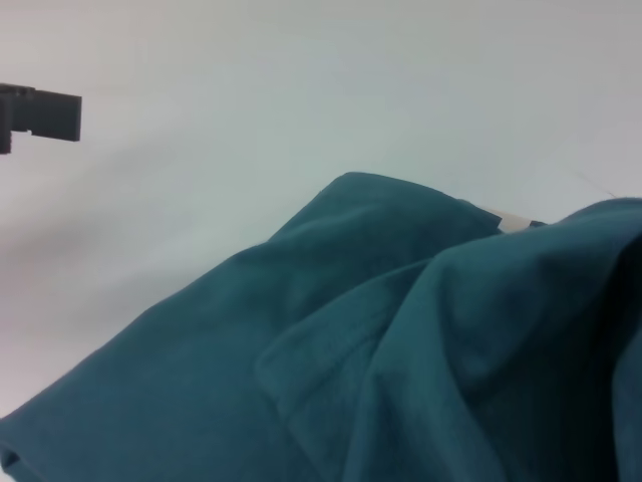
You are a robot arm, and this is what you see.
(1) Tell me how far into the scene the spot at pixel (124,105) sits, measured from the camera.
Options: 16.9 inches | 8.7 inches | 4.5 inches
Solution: 16.9 inches
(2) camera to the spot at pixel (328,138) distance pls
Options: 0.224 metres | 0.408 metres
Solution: 0.408 metres
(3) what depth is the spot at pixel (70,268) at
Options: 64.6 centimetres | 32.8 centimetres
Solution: 32.8 centimetres
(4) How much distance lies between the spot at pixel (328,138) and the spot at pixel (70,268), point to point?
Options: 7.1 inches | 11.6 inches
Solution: 7.1 inches
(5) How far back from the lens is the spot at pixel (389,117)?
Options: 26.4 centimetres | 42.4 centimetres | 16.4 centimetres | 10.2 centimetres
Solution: 42.4 centimetres
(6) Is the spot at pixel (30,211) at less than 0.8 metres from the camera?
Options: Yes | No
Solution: Yes
